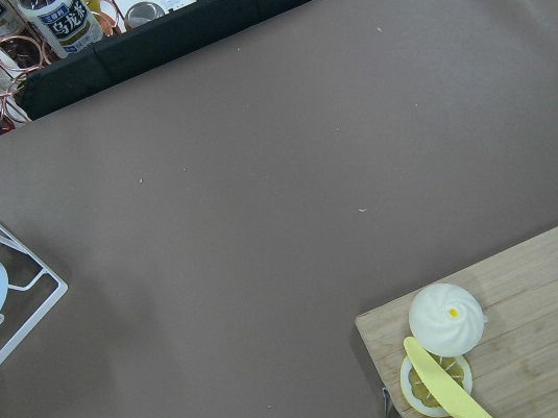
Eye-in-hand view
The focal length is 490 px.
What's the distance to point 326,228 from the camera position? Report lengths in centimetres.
approximately 46.5 centimetres

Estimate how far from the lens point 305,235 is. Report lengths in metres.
approximately 0.466 metres

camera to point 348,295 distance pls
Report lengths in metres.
approximately 0.438 metres

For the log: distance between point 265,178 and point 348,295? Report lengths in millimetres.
approximately 145 millimetres

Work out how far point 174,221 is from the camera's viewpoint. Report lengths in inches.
approximately 19.2 inches

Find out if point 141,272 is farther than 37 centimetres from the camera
yes

